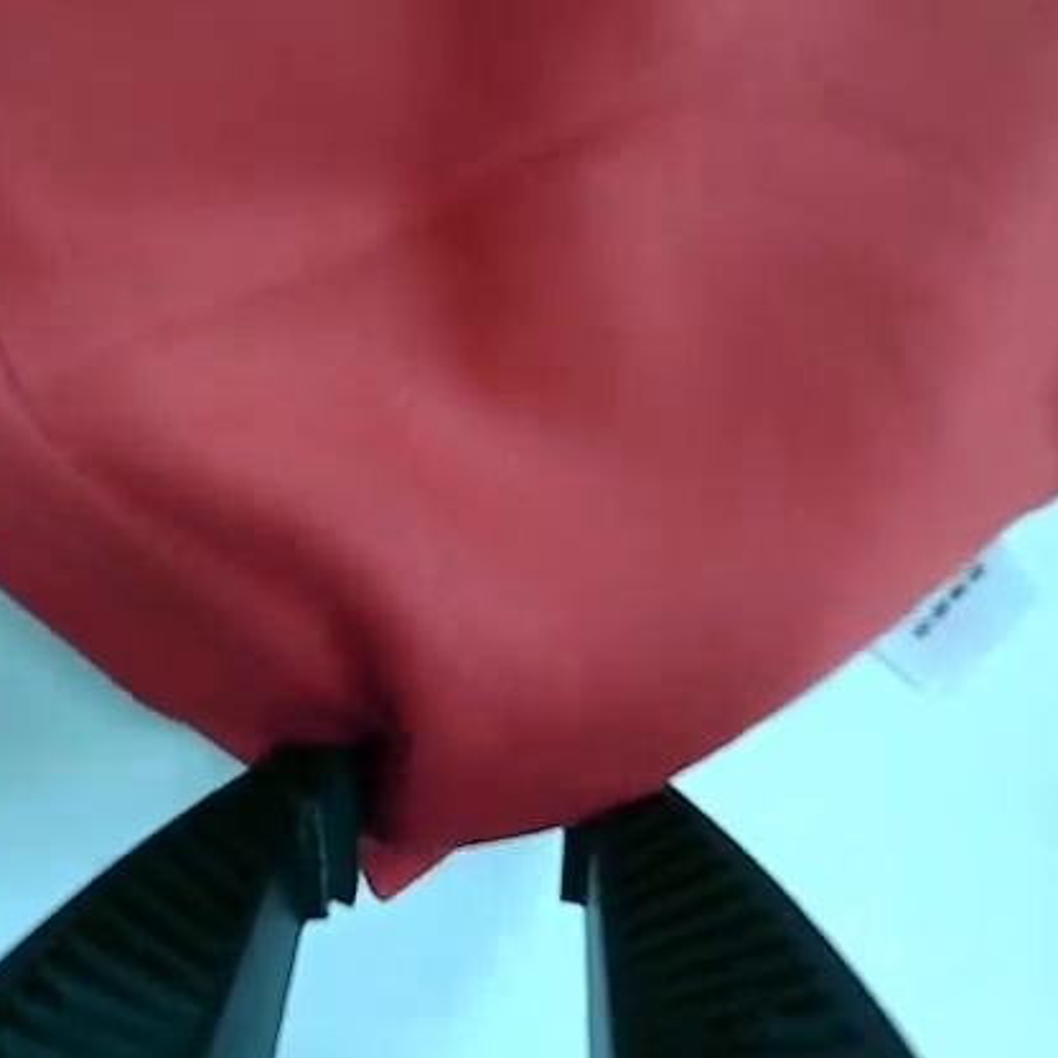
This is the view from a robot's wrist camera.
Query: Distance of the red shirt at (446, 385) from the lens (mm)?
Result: Maybe 123 mm.
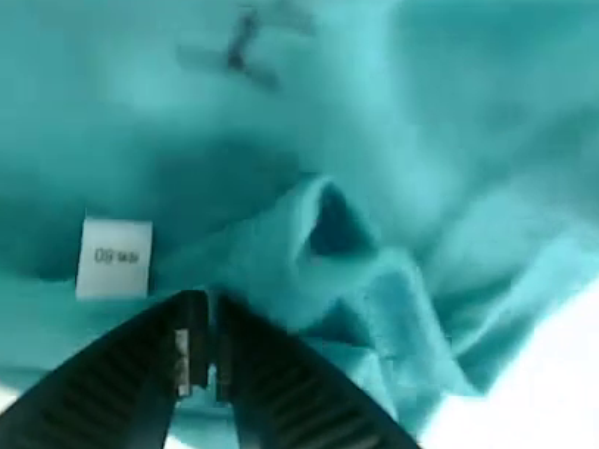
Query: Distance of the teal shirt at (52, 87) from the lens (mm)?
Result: Maybe 131 mm.
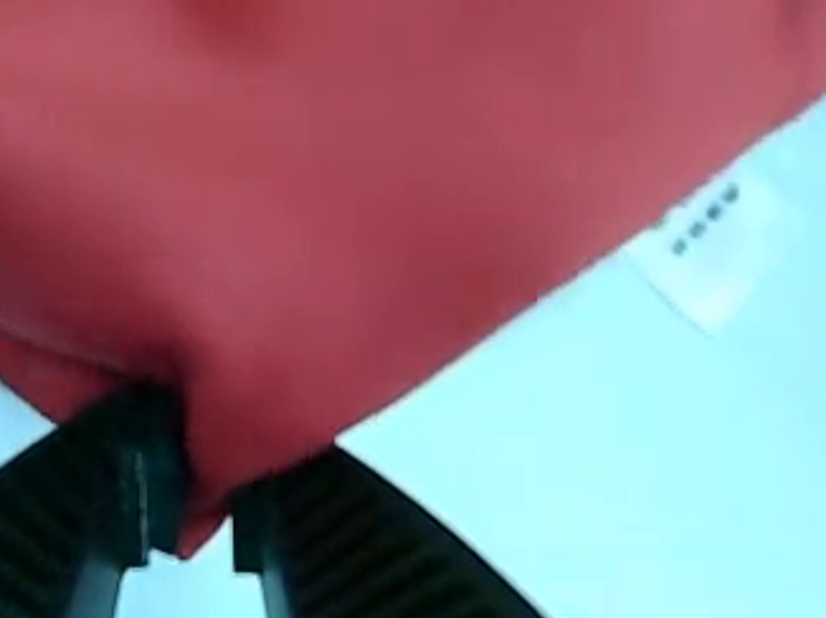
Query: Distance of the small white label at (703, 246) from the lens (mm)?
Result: Maybe 146 mm.
